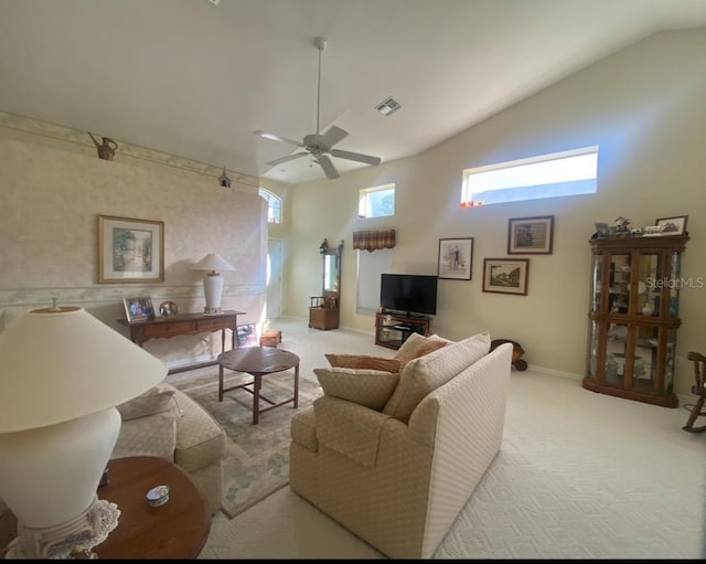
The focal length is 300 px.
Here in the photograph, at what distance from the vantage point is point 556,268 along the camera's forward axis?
4.09 metres

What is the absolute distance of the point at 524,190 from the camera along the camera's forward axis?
4.41 metres

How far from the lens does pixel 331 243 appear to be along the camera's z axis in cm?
687

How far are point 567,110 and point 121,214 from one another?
573 cm

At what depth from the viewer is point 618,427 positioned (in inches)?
107

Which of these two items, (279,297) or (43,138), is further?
(279,297)

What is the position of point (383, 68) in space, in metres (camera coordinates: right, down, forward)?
(0.34, -2.40, 3.42)

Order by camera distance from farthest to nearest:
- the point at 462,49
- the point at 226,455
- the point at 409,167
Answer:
the point at 409,167 > the point at 462,49 > the point at 226,455

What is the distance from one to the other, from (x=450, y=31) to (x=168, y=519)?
410 cm

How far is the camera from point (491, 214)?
4.61 metres

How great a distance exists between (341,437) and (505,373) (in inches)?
50.9

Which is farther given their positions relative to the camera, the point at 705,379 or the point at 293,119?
the point at 293,119

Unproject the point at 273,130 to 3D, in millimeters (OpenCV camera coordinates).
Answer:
(-1104, -2086, 4188)

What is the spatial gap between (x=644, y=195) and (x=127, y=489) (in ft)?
17.0

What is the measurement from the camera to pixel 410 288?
206 inches

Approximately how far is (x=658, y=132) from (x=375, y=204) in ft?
13.5

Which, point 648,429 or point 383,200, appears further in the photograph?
point 383,200

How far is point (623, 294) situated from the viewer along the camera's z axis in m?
3.46

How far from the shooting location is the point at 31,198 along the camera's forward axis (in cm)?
301

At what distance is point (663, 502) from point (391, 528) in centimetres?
178

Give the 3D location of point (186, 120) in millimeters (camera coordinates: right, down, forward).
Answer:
(-2075, -2013, 3793)

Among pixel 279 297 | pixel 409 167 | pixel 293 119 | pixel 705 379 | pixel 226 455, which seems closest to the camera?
pixel 226 455

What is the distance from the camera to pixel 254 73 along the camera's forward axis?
329cm
